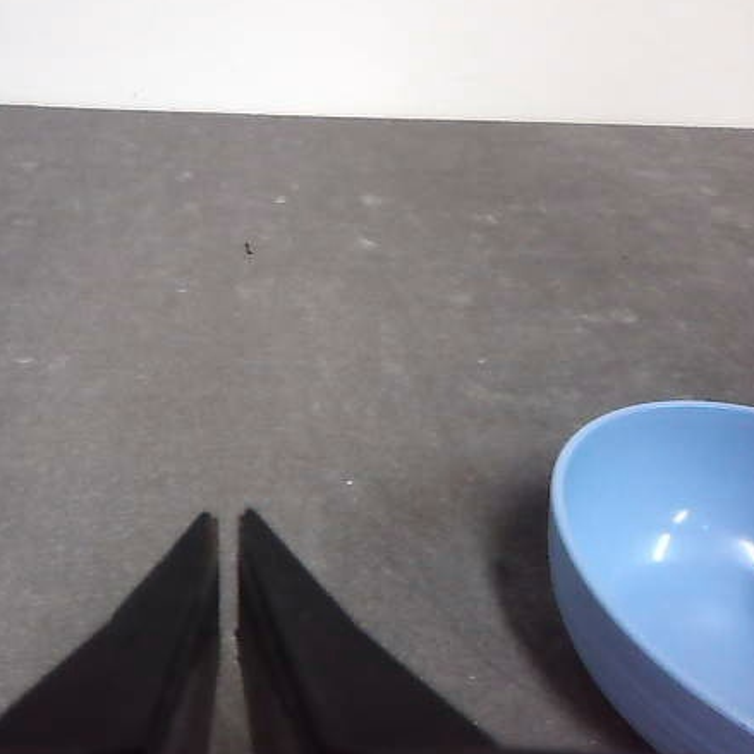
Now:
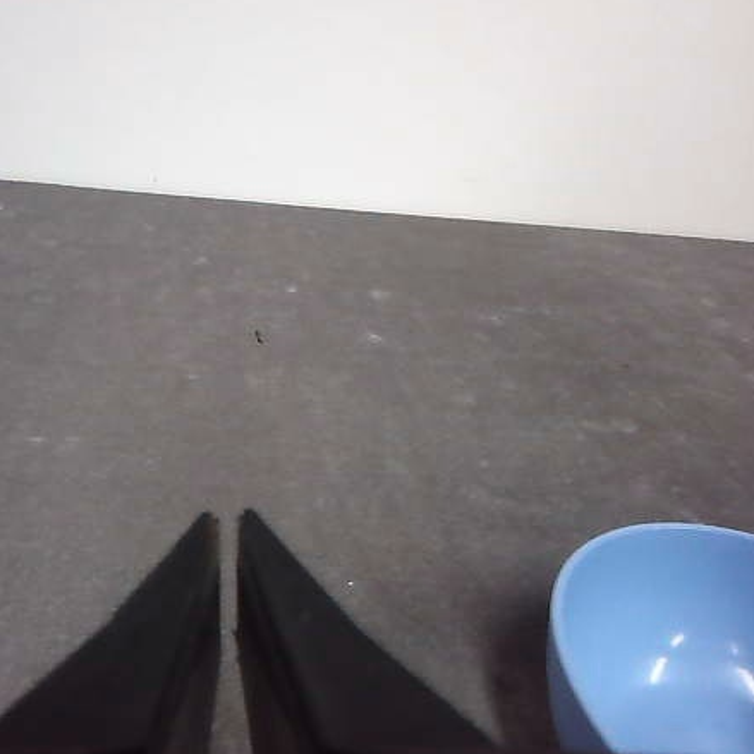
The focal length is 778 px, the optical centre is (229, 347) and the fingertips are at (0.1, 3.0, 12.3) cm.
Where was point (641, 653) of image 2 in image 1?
[644, 531]
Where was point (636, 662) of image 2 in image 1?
[639, 540]
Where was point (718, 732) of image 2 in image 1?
[723, 604]
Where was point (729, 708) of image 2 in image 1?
[733, 580]
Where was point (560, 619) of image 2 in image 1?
[561, 507]
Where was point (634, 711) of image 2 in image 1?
[639, 589]
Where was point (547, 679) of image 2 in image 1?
[549, 564]
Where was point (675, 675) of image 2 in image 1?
[679, 551]
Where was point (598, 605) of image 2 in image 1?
[598, 486]
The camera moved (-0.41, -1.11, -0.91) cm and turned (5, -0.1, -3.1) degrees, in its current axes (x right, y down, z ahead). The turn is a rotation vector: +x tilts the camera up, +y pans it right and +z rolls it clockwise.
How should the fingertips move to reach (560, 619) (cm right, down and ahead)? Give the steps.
In image 1: (561, 507)
Lens distortion: small, but there's too little parallax to triangulate reliably
Estimated depth ≈ 22.7 cm
Right of the camera = (x - centre x) × depth / focal length = (560 - 229) × 22.7 / 778 = 9.7 cm
Down from the camera = (y - centre y) × depth / focal length = (619 - 347) × 22.7 / 778 = 7.9 cm
Offset = (right, down, depth) - fingertips = (9.7, 7.9, 22.7) - (0.1, 3.0, 12.3) = (9.6, 4.9, 10.4) cm
Between the fingers? no
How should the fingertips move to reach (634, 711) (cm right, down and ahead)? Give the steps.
In image 1: (639, 589)
Lens distortion: small
Without the rotation = (639, 589) rotated by (-5, 0.1, 3.1) degrees = (638, 689)
Parallax in y = 689 - 711 = -22 px
Pixels from centre = 689 - 347 = 342 px
Depth = (focal length × move down - pixels from centre × move ahead) / parallax = (778 × (-1.11) - 342 × (-0.91)) / (-22) = (-863.58 - (-311.22)) / (-22) = -552.36 / (-22) = 25.1 cm
Right of the camera = (x - centre x) × depth / focal length = (634 - 229) × 25.1 / 778 = 13.1 cm
Down from the camera = (y - centre y) × depth / focal length = (711 - 347) × 25.1 / 778 = 11.7 cm
Offset = (right, down, depth) - fingertips = (13.1, 11.7, 25.1) - (0.1, 3.0, 12.3) = (13.0, 8.7, 12.8) cm
Between the fingers? no
